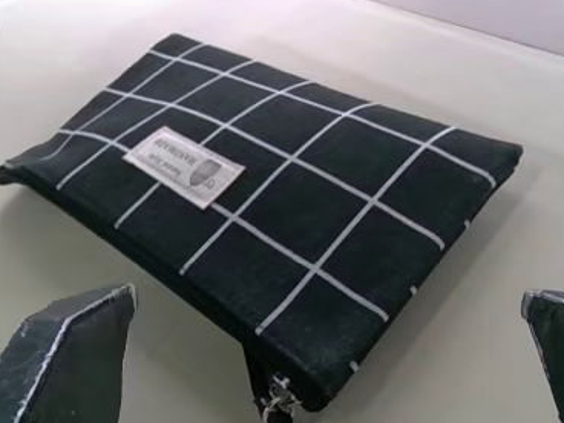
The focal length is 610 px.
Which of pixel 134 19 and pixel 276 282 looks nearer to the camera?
pixel 276 282

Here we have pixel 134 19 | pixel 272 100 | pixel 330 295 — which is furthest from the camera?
pixel 134 19

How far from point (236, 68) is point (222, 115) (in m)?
0.04

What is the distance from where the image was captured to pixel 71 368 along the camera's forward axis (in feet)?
0.23

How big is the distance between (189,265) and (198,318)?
0.02 meters

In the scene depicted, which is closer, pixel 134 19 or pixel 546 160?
pixel 546 160

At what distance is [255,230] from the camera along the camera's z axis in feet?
0.72

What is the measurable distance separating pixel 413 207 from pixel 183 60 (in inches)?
6.13

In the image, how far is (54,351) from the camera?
0.230 ft

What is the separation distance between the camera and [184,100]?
0.28m

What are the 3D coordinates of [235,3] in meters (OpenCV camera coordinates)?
(-0.026, -0.116, 0.345)

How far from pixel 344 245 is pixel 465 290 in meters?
0.04

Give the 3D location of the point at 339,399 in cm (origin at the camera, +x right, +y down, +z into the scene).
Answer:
(1.9, 6.1, 19.4)

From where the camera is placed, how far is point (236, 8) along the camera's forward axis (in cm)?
34.1

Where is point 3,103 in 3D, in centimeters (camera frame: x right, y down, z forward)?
(-15.9, -6.2, 34.9)

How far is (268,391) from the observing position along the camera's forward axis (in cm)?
19.5

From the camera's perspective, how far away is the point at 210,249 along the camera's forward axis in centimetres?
21.9

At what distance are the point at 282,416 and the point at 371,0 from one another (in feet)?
0.71

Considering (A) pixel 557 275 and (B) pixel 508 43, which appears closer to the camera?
(A) pixel 557 275

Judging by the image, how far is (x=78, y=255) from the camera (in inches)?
10.31

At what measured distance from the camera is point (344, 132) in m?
0.24

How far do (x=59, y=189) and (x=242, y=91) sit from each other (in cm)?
9.2

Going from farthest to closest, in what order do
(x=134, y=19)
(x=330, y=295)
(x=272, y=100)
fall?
(x=134, y=19) → (x=272, y=100) → (x=330, y=295)
